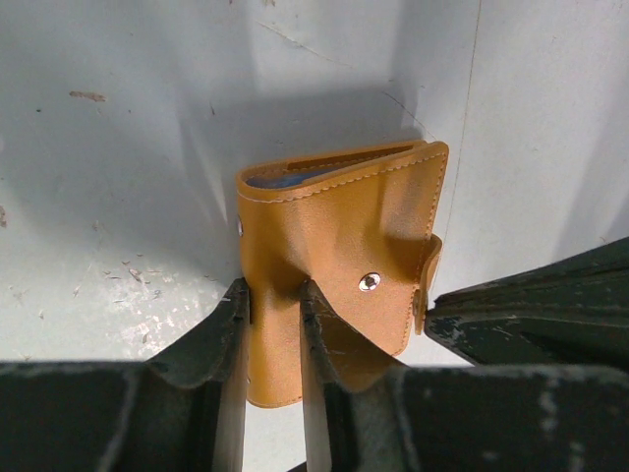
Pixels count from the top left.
the wallet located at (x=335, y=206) L/R of the fingertips:
Right.
fingertips to the wallet along approach axis:
0.8 centimeters.
